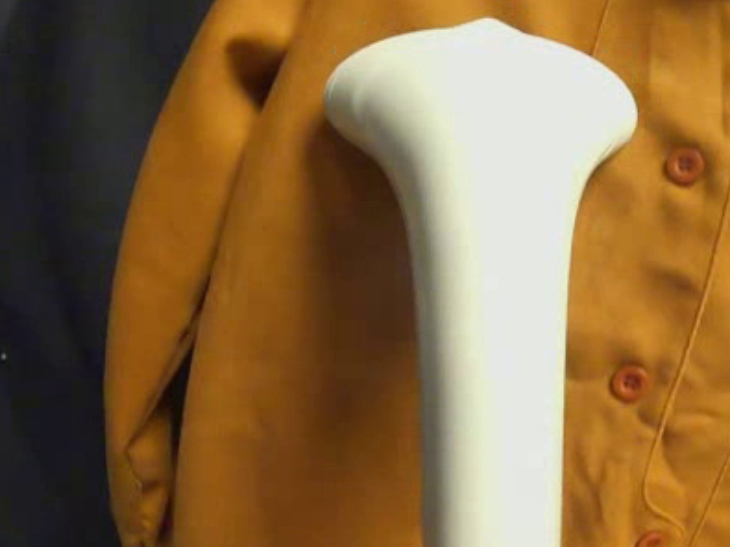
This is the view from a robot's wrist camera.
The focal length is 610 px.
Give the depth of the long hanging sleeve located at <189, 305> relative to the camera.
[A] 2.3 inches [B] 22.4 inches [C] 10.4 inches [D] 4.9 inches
[C]
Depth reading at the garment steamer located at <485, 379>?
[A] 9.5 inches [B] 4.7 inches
[B]
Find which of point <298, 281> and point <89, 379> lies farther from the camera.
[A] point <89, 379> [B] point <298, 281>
[A]
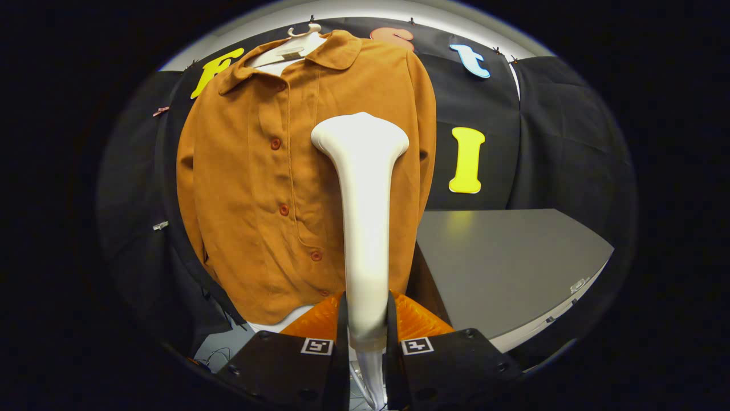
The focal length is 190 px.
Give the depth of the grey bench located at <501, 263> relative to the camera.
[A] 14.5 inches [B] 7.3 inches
[B]
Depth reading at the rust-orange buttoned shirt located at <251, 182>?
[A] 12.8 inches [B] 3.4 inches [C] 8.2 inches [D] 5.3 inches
[C]
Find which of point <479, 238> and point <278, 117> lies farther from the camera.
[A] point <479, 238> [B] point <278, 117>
[A]
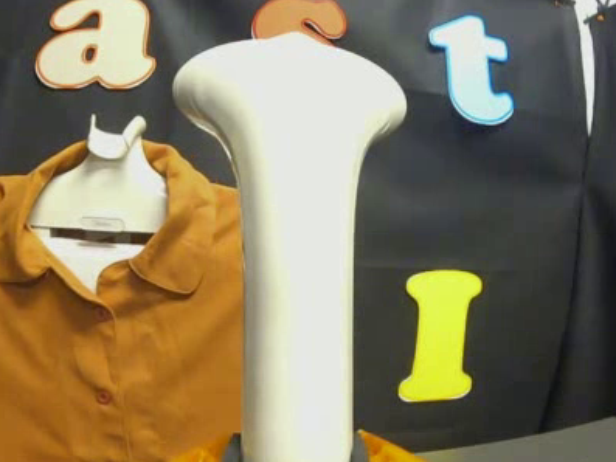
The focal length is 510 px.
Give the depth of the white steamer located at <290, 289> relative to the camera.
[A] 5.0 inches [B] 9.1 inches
[A]
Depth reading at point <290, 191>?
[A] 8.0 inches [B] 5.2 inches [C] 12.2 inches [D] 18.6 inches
[B]
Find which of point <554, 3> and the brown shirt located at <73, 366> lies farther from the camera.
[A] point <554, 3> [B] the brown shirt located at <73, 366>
[A]
